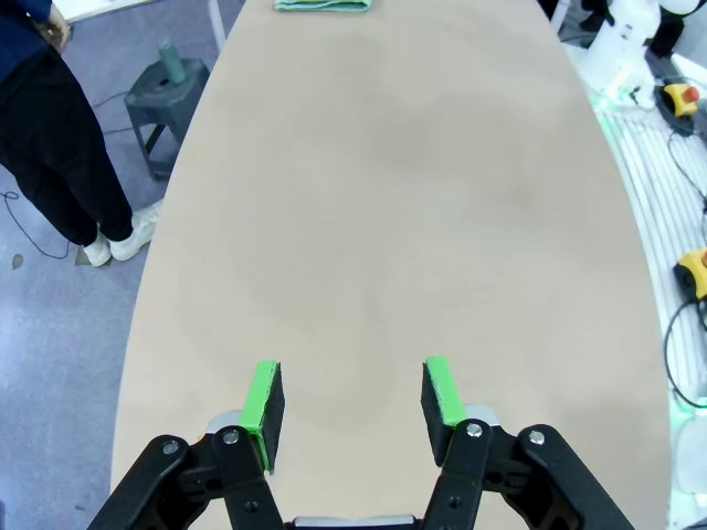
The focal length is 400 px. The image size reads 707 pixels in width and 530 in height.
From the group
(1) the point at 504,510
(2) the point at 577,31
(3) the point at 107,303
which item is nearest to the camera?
(1) the point at 504,510

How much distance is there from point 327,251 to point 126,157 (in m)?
1.645

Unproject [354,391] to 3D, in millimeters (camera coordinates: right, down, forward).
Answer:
(2, 109, 357)

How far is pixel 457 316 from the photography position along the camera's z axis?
38.6cm

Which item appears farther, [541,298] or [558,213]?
[558,213]

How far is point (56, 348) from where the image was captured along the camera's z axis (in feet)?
4.047

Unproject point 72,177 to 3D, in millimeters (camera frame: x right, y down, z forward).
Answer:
(-802, -272, 930)

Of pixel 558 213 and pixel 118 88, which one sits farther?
pixel 118 88

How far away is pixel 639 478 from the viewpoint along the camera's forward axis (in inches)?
12.16

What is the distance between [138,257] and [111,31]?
2.020 meters

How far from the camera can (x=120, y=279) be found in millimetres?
1351

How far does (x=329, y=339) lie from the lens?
0.377m

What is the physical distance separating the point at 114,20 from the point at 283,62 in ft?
9.225

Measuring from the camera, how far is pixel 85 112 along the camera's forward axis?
0.856m

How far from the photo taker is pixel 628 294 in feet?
1.297

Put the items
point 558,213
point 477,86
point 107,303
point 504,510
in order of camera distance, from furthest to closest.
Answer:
point 107,303
point 477,86
point 558,213
point 504,510

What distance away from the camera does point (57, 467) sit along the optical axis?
1.053 metres

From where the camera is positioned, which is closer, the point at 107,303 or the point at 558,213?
the point at 558,213

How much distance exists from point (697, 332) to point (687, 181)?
36.6 centimetres

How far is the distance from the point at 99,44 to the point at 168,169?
5.233ft

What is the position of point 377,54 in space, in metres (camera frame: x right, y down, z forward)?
(0.038, -0.331, 0.549)

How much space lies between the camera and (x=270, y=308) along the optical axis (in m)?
0.389

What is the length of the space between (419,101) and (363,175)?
152 millimetres
